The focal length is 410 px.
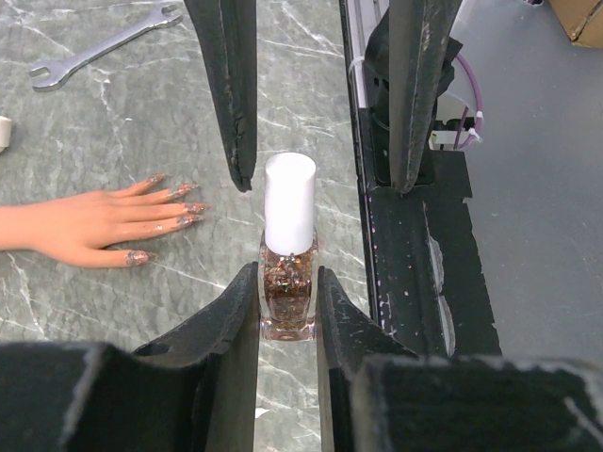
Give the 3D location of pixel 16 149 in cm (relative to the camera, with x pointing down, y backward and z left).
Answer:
(-9.1, -48.6, 33.8)

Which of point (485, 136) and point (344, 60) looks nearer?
point (485, 136)

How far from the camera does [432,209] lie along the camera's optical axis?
1.515ft

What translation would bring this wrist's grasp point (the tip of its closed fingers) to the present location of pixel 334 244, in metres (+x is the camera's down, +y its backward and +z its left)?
(0.002, -0.295, -0.039)

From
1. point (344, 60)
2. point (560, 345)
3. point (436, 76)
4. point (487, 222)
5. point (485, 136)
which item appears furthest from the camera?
point (344, 60)

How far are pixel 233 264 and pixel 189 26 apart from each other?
0.373 meters

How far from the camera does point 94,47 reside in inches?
21.96

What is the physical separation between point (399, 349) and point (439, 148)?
474 millimetres

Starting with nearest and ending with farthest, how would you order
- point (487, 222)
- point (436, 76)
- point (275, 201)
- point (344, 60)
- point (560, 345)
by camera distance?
1. point (436, 76)
2. point (275, 201)
3. point (560, 345)
4. point (487, 222)
5. point (344, 60)

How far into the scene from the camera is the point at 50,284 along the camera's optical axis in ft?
1.363

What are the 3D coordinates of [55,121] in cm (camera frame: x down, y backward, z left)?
(-13.0, -50.7, 30.5)

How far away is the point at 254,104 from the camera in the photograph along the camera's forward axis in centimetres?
11.0

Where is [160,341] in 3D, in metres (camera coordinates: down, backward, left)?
(0.022, -0.079, 0.027)

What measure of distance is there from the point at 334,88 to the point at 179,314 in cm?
34.9

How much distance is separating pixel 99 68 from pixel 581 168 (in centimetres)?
63.7

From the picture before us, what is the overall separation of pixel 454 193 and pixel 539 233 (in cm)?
10.4

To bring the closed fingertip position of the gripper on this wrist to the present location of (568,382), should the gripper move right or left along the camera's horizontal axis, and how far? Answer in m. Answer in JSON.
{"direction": "right", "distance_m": 0.025}

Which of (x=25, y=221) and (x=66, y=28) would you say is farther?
(x=66, y=28)

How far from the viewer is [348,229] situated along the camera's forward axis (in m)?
0.453

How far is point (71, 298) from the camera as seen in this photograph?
1.346ft

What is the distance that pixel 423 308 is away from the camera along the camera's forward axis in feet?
1.352

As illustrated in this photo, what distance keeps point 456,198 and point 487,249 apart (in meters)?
0.068

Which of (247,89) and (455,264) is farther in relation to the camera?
(455,264)

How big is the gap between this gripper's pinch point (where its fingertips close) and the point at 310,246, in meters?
0.020

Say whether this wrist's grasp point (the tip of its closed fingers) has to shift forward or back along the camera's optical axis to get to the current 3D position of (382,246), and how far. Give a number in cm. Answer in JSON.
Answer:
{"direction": "forward", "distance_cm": 29.3}

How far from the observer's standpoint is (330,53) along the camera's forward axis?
573mm

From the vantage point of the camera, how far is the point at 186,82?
0.540 m
